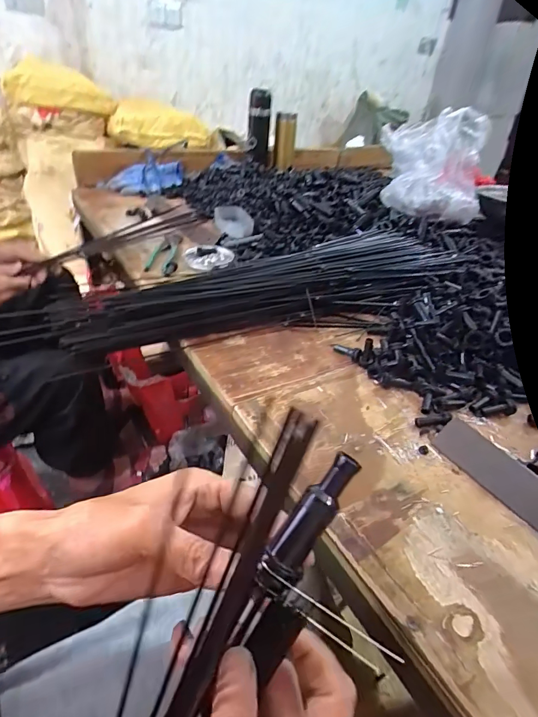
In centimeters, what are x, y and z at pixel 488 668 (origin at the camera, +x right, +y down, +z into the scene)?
(14.5, 20.5, 27.6)

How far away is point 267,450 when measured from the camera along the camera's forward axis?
0.424 meters

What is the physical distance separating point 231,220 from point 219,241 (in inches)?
5.56

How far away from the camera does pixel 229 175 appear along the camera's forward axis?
42.30 inches

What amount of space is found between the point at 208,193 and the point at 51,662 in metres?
0.938

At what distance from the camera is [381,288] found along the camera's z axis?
2.131ft

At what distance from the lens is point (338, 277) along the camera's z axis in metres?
0.634

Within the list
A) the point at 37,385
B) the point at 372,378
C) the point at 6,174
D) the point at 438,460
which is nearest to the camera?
the point at 438,460

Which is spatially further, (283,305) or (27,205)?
(27,205)

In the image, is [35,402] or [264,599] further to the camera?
[35,402]

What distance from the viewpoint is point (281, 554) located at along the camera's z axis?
198 millimetres

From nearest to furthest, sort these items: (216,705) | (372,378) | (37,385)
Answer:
1. (216,705)
2. (372,378)
3. (37,385)

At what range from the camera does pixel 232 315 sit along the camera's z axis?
1.884 feet

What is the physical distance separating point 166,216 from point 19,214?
145.9cm

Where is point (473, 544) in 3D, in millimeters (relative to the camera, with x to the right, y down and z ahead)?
(172, 156, 350)

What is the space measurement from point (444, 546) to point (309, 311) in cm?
35.7

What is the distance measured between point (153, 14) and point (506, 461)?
2555 millimetres

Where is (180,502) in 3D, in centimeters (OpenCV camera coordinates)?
(-5.0, 8.1, 23.5)

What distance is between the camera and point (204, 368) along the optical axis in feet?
1.678

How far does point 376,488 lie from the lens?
1.270 feet

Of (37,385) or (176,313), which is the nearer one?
(176,313)

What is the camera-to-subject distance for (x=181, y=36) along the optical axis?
6.796ft

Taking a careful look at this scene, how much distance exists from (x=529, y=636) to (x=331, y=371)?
313mm
